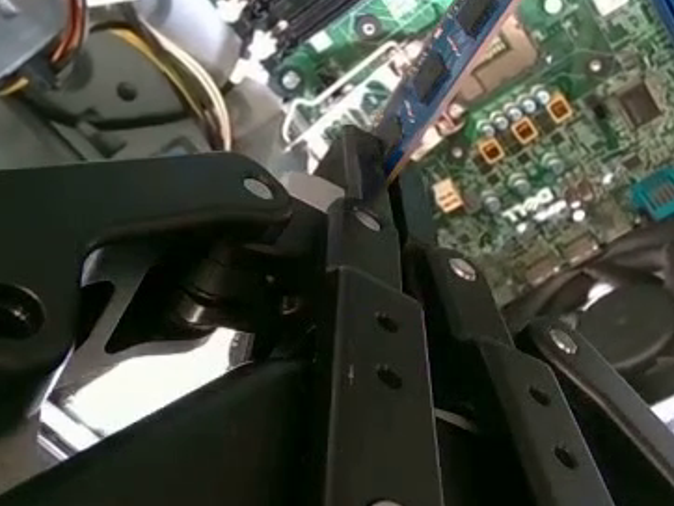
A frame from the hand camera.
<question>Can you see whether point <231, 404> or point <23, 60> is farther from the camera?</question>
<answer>Point <23, 60></answer>
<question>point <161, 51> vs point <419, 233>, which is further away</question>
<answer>Point <161, 51></answer>
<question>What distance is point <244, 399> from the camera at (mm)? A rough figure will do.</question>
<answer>80 millimeters</answer>
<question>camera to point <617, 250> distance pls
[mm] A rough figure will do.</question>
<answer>324 millimeters</answer>
